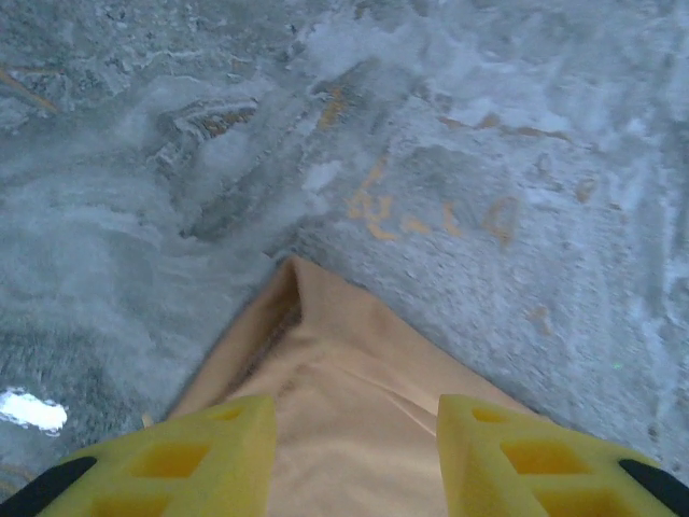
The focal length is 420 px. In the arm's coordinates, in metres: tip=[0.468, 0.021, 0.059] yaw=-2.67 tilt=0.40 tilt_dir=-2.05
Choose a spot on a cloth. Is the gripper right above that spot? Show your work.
Cloth: pixel (355, 381)
Where the gripper would land: (318, 355)
Offset right in the image ≈ 0.012 m
Offset up in the image ≈ -0.011 m
Image right, in the arm's axes = (cos(yaw), sin(yaw)) = (cos(-2.67), sin(-2.67)) = (-0.891, -0.454)
Image up, in the arm's axes = (-sin(yaw), cos(yaw)) = (0.454, -0.891)
Move = offset right · image right + offset up · image up = 0.012 · (-0.891, -0.454) + (-0.011) · (0.454, -0.891) = (-0.016, 0.004) m
New position = tip + move = (0.468, 0.021) + (-0.016, 0.004) = (0.452, 0.025) m
Distance to move = √((-0.016)² + 0.004²) = 0.016 m
Lined up (within 0.02 m)? 0.016 < 0.02, so yes
